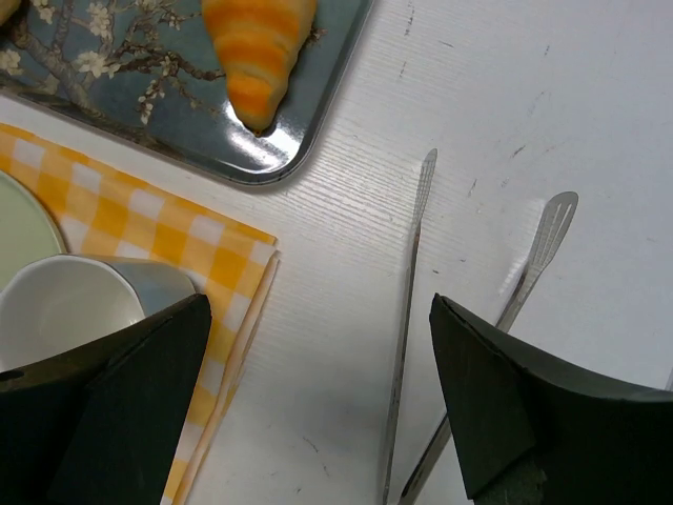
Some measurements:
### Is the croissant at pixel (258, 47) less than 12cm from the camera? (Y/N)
N

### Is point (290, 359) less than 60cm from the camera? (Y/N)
Y

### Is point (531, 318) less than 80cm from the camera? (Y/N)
Y

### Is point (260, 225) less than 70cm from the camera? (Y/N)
Y

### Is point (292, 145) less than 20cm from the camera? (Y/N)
N

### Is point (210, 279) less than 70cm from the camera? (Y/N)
Y

